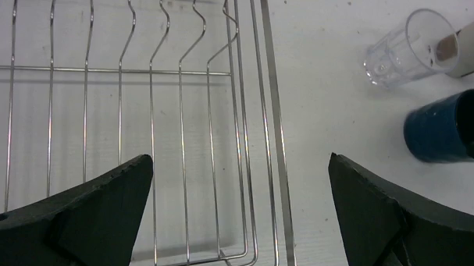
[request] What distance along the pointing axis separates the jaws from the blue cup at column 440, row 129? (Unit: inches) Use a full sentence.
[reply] The forward offset of the blue cup at column 440, row 129 from the gripper's fingertips along the gripper's pointing direction is 6.4in.
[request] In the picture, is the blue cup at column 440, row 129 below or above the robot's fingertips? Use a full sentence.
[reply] In the picture, the blue cup at column 440, row 129 is above the robot's fingertips.
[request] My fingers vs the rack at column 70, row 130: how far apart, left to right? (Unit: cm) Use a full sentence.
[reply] The left/right gap between the gripper fingers and the rack at column 70, row 130 measures 17.6cm to the left.
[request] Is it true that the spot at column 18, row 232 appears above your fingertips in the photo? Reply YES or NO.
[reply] NO.
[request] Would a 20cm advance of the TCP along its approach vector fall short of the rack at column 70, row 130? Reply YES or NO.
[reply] NO
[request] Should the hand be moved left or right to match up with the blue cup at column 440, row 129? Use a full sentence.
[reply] The side of the gripper that the blue cup at column 440, row 129 is on is the right.
